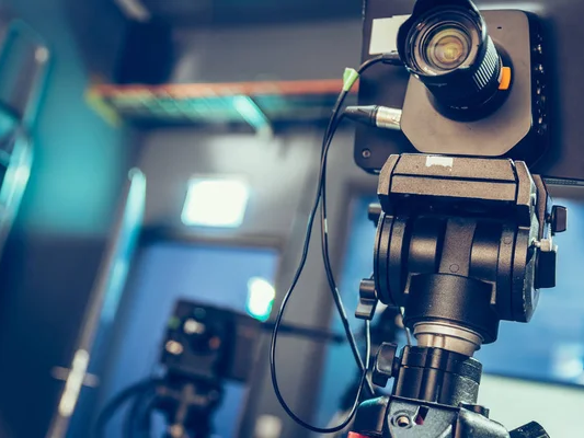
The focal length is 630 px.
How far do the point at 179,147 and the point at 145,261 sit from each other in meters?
0.56

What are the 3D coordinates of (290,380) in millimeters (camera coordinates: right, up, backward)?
(-4, -587, -2279)

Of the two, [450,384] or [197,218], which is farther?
[197,218]

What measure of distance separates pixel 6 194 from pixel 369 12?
1870mm

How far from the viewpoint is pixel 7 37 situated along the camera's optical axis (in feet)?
7.81

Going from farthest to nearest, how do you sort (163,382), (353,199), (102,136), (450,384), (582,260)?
(102,136) → (353,199) → (582,260) → (163,382) → (450,384)

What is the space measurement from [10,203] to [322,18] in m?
1.51

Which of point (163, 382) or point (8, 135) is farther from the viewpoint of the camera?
point (8, 135)

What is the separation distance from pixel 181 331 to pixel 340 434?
0.84 m

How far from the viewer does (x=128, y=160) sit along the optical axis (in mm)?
3031

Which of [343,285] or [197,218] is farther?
[197,218]

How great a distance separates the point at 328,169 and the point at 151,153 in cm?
98

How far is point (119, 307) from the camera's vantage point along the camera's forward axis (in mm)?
2765

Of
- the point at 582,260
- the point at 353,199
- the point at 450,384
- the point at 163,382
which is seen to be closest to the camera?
the point at 450,384

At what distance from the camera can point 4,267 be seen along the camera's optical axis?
95.2 inches

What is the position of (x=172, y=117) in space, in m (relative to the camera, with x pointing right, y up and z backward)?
(-0.56, 0.48, -2.97)

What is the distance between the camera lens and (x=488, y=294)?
66cm

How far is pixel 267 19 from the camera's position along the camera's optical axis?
292cm

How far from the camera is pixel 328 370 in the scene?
2.28 meters

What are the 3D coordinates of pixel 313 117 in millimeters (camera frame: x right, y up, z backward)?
(93, 431, -2667)

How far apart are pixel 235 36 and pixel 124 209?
4.16 ft

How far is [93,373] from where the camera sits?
78.8 inches

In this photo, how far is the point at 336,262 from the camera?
7.75 feet
